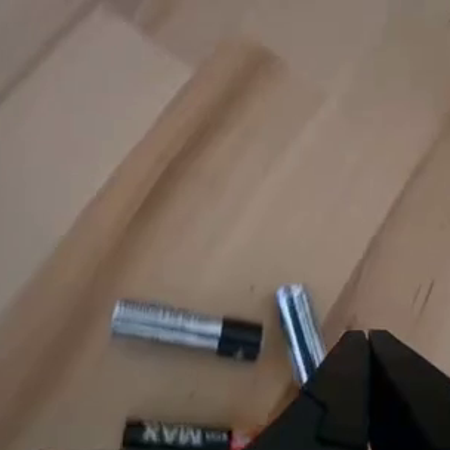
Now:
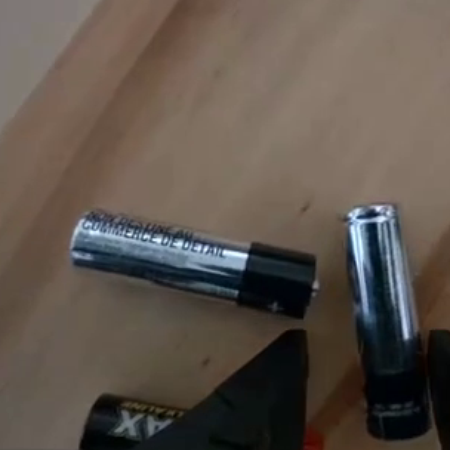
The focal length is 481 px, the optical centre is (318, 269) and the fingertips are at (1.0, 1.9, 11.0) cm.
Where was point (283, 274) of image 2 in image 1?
[243, 337]
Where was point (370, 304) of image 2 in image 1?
[297, 346]
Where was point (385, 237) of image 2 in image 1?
[300, 305]
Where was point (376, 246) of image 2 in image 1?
[295, 311]
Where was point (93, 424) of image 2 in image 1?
[130, 434]
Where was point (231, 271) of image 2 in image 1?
[213, 334]
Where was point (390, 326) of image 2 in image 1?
[309, 357]
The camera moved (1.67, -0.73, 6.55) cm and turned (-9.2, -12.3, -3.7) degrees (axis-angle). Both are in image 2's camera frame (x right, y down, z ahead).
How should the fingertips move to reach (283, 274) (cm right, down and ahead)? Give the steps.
In image 1: (243, 337)
Lens distortion: small
With the camera's turn undone = (243, 337) rotated by (9.2, 12.3, 3.7) degrees = (346, 257)
Parallax in x = 346 - 283 = 63 px
Pixels from centre = 346 - 318 = 28 px
Depth = (focal length * move right - pixels from centre * move ahead) / parallax = (481 * 1.67 - 28 * 6.55) / 63 = (803.27 - 183.4) / 63 = 619.87 / 63 = 9.8 cm
Right of the camera = (x - centre x) * depth / focal length = (283 - 318) * 9.8 / 481 = -0.7 cm
Down from the camera = (y - centre y) * depth / focal length = (274 - 269) * 9.8 / 481 = 0.1 cm
Offset = (right, down, depth) - fingertips = (-0.7, 0.1, 9.8) - (1.0, 1.9, 11.0) = (-1.7, -1.8, -1.2) cm
Would closing now pinch that exact spot? no
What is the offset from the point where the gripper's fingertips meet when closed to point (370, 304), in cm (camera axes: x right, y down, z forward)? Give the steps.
In image 1: (297, 346)
Lens distortion: small
With the camera's turn undone = (297, 346) rotated by (9.2, 12.3, 3.7) degrees = (398, 270)
Parallax in y = 270 - 304 = -34 px
Pixels from centre = 270 - 269 = 1 px
Depth = (focal length * move down - pixels from centre * move ahead) / parallax = (481 * (-0.73) - 1 * 6.55) / (-34) = (-351.13 - 6.55) / (-34) = -357.68 / (-34) = 10.5 cm
Right of the camera = (x - centre x) * depth / focal length = (370 - 318) * 10.5 / 481 = 1.1 cm
Down from the camera = (y - centre y) * depth / focal length = (304 - 269) * 10.5 / 481 = 0.8 cm
Offset = (right, down, depth) - fingertips = (1.1, 0.8, 10.5) - (1.0, 1.9, 11.0) = (0.1, -1.1, -0.5) cm
Would closing now pinch that exact spot? maybe
